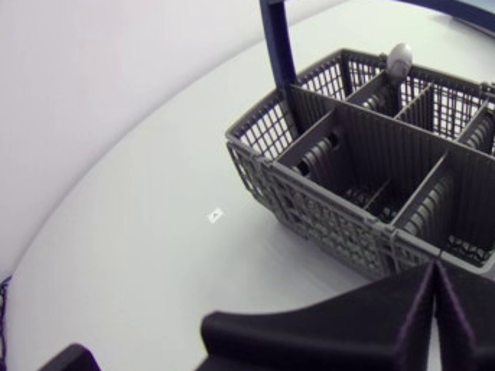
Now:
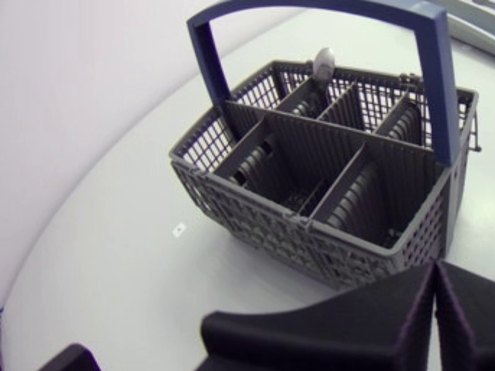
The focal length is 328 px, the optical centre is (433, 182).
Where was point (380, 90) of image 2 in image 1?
[457, 95]
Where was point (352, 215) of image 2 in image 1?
[427, 223]
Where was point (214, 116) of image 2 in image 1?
[276, 99]
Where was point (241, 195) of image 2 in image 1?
[312, 190]
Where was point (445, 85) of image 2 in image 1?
out of view
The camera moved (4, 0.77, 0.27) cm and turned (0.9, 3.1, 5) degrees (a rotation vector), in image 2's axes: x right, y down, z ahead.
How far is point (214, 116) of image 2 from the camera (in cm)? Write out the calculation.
In image 1: (276, 99)
Lens distortion: too large to triangulate
Estimated depth ≈ 24.2 cm
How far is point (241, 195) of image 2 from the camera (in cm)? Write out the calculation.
In image 1: (312, 190)
Lens distortion: too large to triangulate
Estimated depth ≈ 18.1 cm
